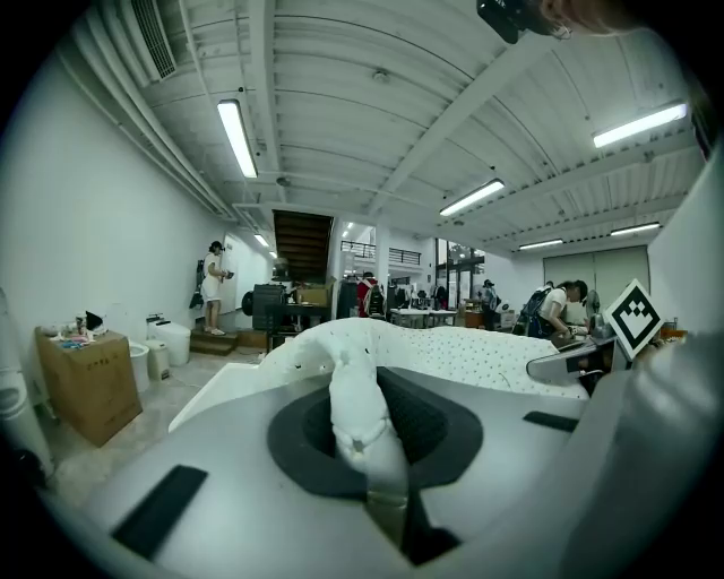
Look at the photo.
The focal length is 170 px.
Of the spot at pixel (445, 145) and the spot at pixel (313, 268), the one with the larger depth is the spot at pixel (313, 268).
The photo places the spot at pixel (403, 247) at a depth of 4.88 m.
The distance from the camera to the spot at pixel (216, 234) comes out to 2.88 m.
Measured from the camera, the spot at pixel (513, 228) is 3.17 m away.
